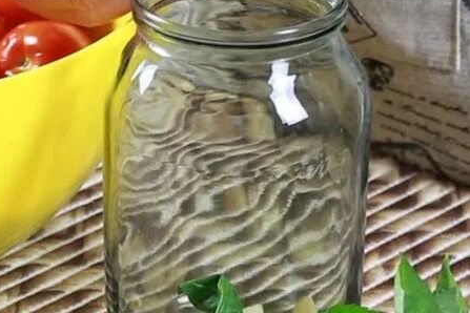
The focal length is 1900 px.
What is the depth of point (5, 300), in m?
0.830
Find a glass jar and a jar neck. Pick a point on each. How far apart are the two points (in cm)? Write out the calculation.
Glass jar: pixel (233, 152), depth ≈ 78.4 cm
Jar neck: pixel (239, 4), depth ≈ 79.3 cm
Difference in the image plane ≈ 6.2 cm
Depth difference = 79.3 − 78.4 = 0.9 cm
Distance = √(difference in the image plane² + depth difference²) = √(6.2² + 0.9²) = 6.3 cm
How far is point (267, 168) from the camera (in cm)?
78.9
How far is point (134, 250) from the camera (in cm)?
79.9
